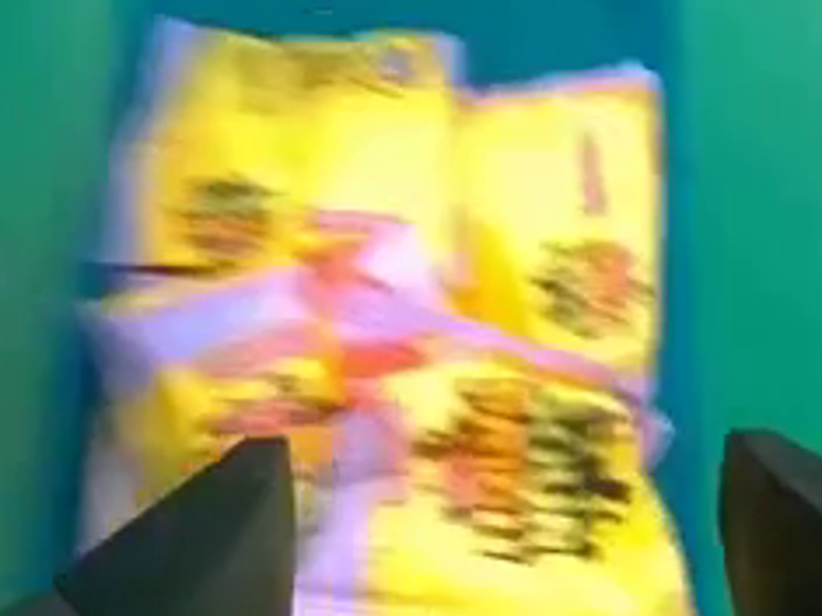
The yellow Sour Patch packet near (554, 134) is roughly 1.7 inches across.
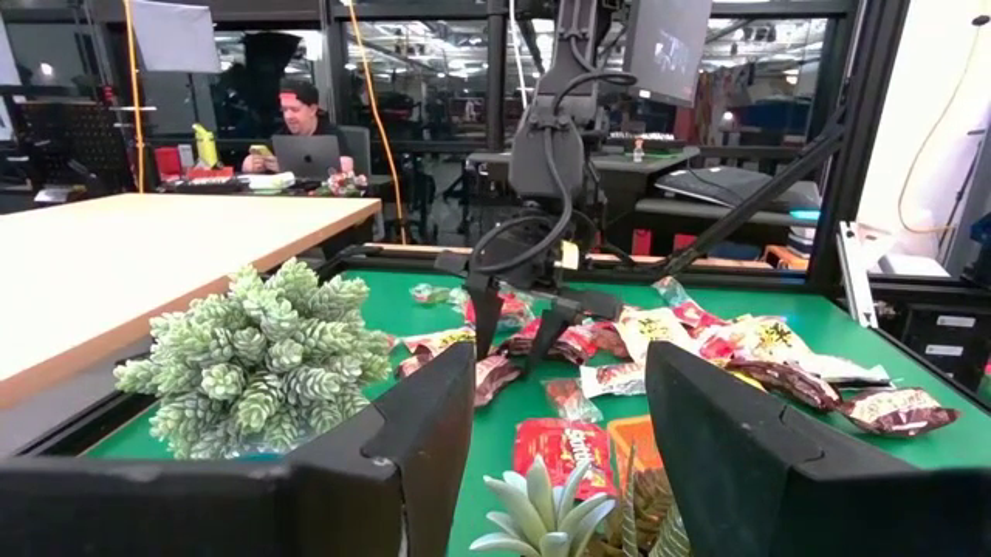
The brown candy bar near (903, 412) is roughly 1.4 inches across.
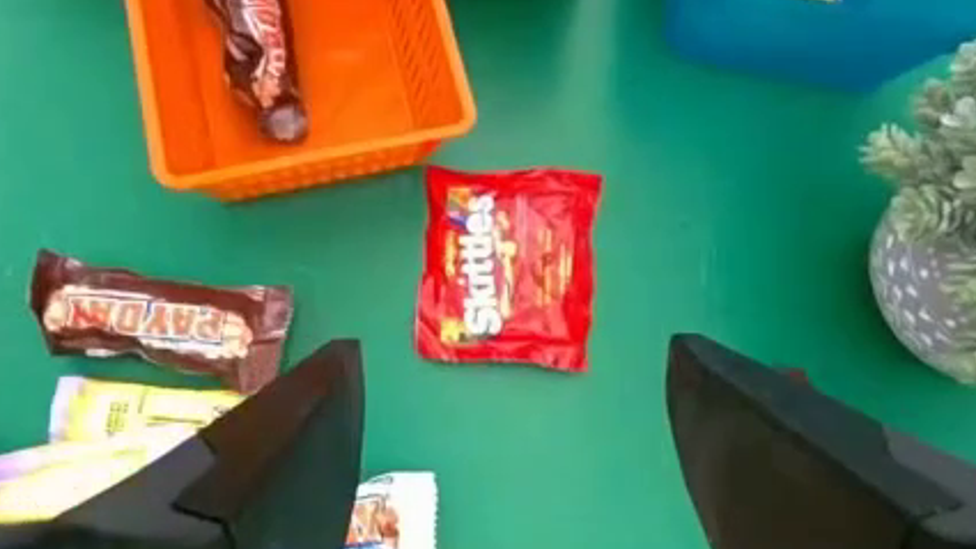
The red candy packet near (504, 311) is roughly 2.7 inches across.
